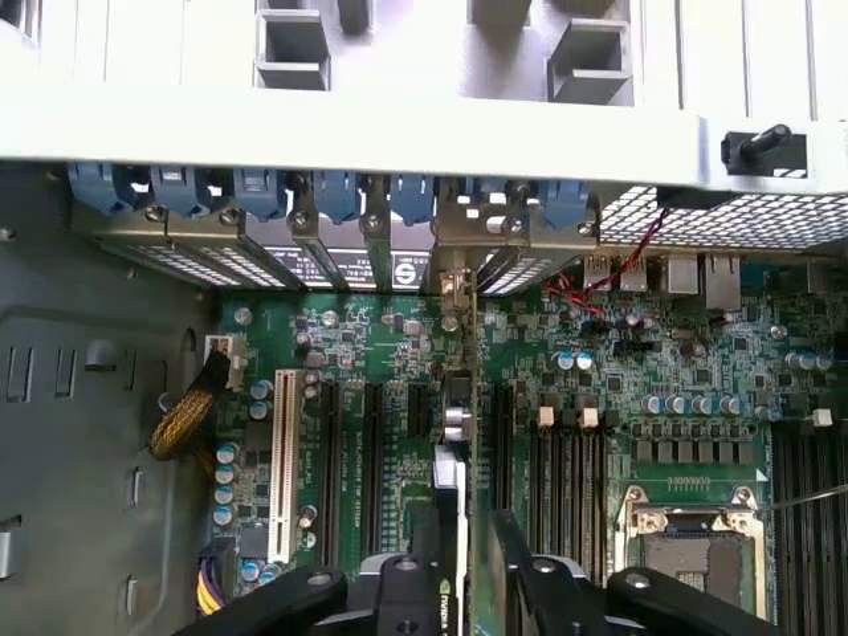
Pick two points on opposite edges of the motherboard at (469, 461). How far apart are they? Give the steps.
Physical size ≈ 27.2 cm
Opposite edges: (217, 464), (771, 458)
Size in the image = sqrt((771 - 217)^2 + (464 - 458)^2) = 554 px
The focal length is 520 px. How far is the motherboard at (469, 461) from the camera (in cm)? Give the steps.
Distance = focal length * physical size / size in the image = 520 * 27.2 / 554 = 25.5 cm
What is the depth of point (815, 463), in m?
0.257
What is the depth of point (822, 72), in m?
0.307
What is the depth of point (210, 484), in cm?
24.5
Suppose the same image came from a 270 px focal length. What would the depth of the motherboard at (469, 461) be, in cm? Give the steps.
Distance = focal length * physical size / size in the image = 270 * 27.2 / 554 = 13.3 cm
